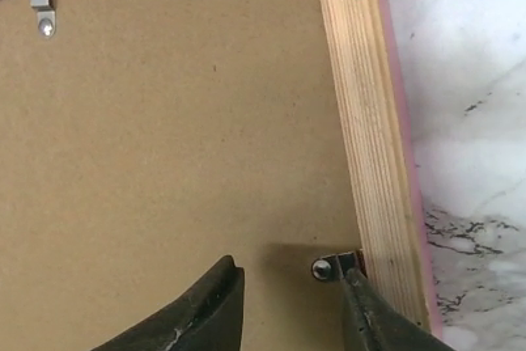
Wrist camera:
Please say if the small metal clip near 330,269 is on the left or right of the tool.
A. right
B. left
A
